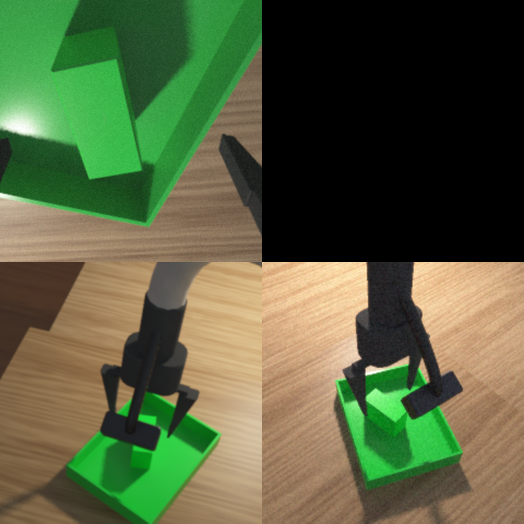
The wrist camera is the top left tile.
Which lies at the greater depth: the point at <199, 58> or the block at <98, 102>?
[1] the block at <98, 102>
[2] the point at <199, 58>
[2] the point at <199, 58>
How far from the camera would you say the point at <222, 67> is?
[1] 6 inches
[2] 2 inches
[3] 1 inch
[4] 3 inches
[1] 6 inches
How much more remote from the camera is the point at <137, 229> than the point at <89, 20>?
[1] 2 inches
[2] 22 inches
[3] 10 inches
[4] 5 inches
[4] 5 inches
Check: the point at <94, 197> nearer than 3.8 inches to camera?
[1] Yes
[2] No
[2] No
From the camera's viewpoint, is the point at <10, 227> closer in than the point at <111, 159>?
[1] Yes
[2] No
[2] No
